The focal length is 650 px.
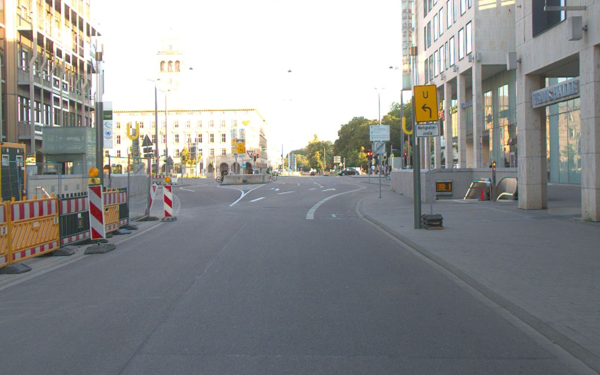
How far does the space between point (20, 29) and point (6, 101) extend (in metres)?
5.45

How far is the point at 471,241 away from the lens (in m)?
13.1

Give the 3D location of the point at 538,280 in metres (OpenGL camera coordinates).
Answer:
(3.15, -1.17, -8.53)

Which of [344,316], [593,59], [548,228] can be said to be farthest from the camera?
[593,59]

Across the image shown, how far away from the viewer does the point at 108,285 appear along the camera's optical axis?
8737 mm

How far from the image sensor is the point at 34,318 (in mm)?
6872

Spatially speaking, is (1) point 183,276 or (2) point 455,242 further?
(2) point 455,242

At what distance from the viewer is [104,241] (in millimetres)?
14491

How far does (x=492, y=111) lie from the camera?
2257 inches

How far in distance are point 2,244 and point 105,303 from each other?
11.7 feet

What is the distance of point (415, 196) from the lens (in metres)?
31.0

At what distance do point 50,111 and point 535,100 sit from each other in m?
47.7

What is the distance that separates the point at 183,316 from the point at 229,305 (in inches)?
23.4

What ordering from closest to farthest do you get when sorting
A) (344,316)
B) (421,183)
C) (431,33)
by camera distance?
(344,316)
(421,183)
(431,33)

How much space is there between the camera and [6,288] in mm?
8936

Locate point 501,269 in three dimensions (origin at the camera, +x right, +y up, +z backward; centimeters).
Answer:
(297, -115, -953)

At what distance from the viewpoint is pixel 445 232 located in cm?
1498

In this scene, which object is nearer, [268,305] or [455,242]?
[268,305]

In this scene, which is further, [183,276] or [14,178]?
[14,178]

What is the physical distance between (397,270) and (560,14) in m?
13.8

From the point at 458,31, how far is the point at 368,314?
53075 millimetres

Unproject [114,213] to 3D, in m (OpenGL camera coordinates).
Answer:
(-4.63, -0.62, -16.15)

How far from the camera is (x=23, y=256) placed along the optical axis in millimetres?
10698
